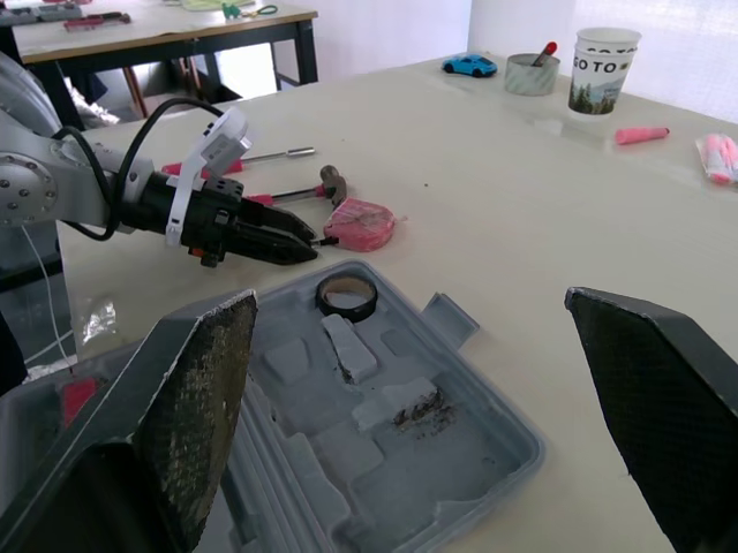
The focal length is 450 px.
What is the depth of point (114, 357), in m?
0.282
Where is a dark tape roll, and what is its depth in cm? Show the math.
Pixel: (344, 282)
Edge pixels: (317, 288), (376, 304)
Apparent size = √((376 − 317)² + (304 − 288)²) = 61 px
True size ≈ 4.6 cm
Distance from the camera = focal length × true size ÷ apparent size = 450 × 4.6 ÷ 61 = 33.9 cm
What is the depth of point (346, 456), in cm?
23.2
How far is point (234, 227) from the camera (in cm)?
34.1
